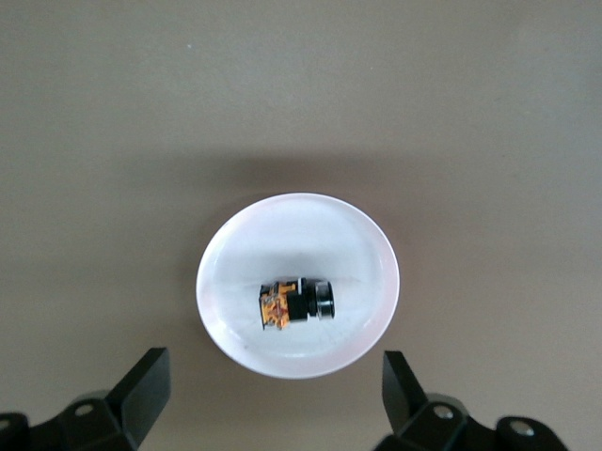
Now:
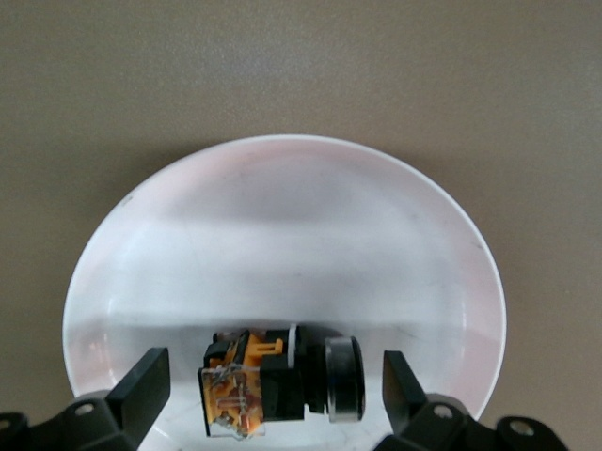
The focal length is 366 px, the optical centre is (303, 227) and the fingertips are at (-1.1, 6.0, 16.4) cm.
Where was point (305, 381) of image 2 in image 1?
[307, 298]
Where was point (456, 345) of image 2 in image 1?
[379, 283]
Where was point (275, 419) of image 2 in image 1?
[294, 320]
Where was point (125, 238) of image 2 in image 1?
[220, 242]
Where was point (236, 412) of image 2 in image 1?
[276, 317]
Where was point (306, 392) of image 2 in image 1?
[307, 305]
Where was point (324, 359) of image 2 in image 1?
[315, 291]
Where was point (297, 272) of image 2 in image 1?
[300, 252]
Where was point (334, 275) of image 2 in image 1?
[318, 252]
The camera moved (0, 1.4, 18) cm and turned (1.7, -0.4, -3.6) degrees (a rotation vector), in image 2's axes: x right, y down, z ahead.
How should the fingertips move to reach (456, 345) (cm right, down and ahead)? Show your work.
Match in image 1: (379, 283)
Lens distortion: small
Corrected for the turn = (379, 283) rotated by (-1.7, 0.4, 3.6) degrees = (378, 299)
Parallax in x = 378 − 456 = -78 px
Pixels from centre = 378 − 303 = 75 px
Depth = (focal length × move right − pixels from centre × move ahead) / parallax = (366 × 0 − 75 × 18) / (-78) = (0 − 1350) / (-78) = -1350 / (-78) = 17.3 cm
Right of the camera = (x − centre x) × depth / focal length = (456 − 303) × 17.3 / 366 = 7.2 cm
Down from the camera = (y − centre y) × depth / focal length = (345 − 227) × 17.3 / 366 = 5.6 cm
Offset = (right, down, depth) − fingertips = (7.2, 5.6, 17.3) − (-1.1, 6.0, 16.4) = (8.3, -0.4, 0.9) cm
Would closing now pinch that exact spot? no
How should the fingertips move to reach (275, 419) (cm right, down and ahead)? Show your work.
Match in image 1: (294, 320)
Lens distortion: small
Corrected for the turn = (294, 320) rotated by (-1.7, 0.4, 3.6) degrees = (290, 331)
Parallax in y = 331 − 419 = -88 px
Pixels from centre = 331 − 227 = 104 px
Depth = (focal length × move down − pixels from centre × move ahead) / parallax = (366 × 1.4 − 104 × 18) / (-88) = (512.4 − 1872) / (-88) = -1359.6 / (-88) = 15.4 cm
Right of the camera ≈ -1.2 cm
Down from the camera ≈ 8.2 cm
Offset = (right, down, depth) − fingertips = (-1.2, 8.2, 15.4) − (-1.1, 6.0, 16.4) = (-0.1, 2.2, -1.0) cm
Would closing now pinch that exact spot? no
